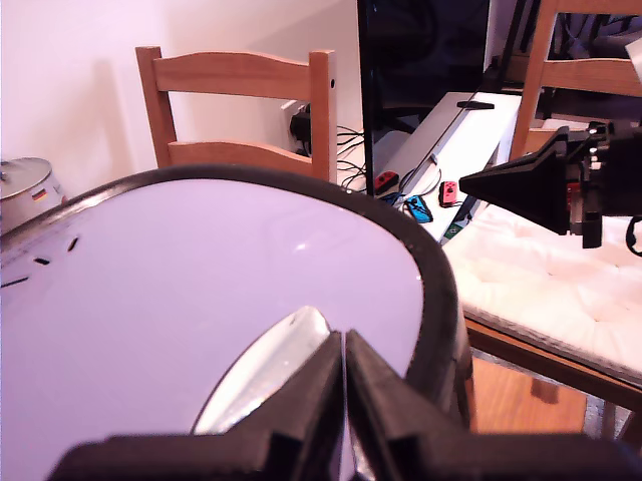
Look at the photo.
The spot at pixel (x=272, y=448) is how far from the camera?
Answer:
I'd estimate 2.3 inches.
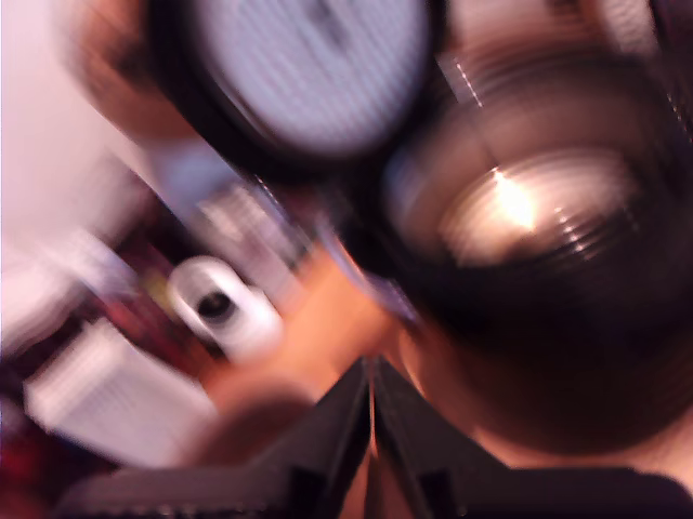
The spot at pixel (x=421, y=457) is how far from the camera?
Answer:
I'd estimate 3.2 inches.
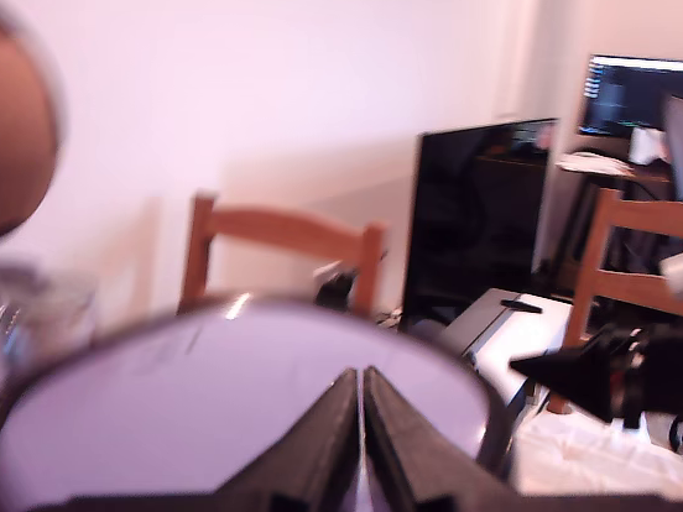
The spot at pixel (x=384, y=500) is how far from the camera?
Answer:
I'd estimate 4.0 inches.
